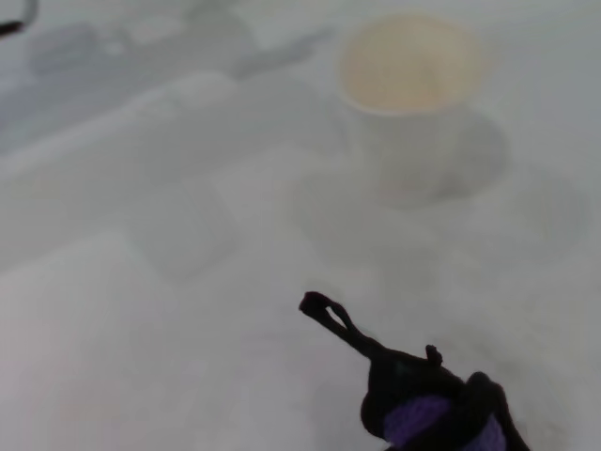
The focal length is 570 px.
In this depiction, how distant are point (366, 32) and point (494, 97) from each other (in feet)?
0.44

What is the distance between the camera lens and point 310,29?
45.1 cm

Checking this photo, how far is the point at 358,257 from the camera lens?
329mm

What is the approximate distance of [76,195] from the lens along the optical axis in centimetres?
37.4

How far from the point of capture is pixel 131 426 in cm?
28.6

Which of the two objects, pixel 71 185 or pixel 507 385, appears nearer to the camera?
pixel 507 385

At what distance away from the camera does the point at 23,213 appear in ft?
1.21

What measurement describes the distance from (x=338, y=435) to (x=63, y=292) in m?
0.18

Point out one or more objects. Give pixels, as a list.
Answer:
- rag (427, 412)

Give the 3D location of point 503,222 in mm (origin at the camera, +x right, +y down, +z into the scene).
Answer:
(115, -3, 335)

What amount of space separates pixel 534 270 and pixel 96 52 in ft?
1.19

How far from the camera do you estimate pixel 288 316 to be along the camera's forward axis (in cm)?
31.2

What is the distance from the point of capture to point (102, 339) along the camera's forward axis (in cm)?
31.4

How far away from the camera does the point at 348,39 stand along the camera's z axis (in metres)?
0.30

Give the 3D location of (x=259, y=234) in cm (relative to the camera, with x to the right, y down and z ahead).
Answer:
(-2.9, 0.5, 34.5)

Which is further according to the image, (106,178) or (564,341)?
(106,178)

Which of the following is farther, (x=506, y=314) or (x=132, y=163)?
(x=132, y=163)

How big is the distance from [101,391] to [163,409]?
36mm
